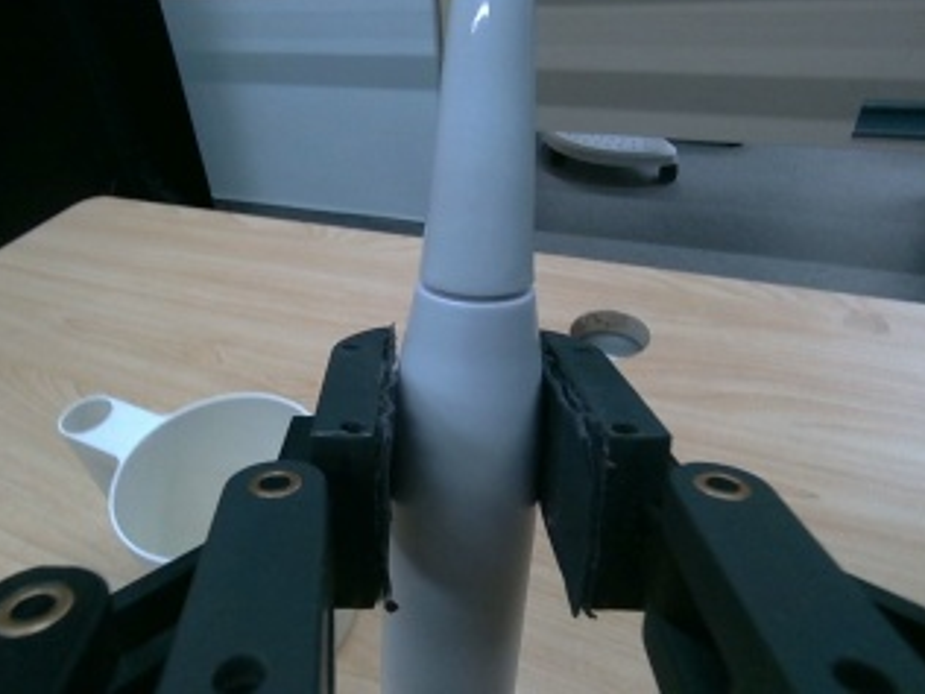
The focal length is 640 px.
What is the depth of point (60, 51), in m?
1.24
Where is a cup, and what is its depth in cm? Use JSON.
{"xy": [185, 475], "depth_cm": 25.1}
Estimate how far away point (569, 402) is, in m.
0.09
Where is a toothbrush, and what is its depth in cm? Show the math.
Pixel: (463, 376)
Opposite edges: (406, 339), (537, 347)
Apparent size = sqrt((537 - 406)^2 + (347 - 339)^2) = 131 px
Real size: about 1.8 cm
Depth = focal length * real size / apparent size = 640 * 1.8 / 131 = 8.8 cm
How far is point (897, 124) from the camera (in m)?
1.15
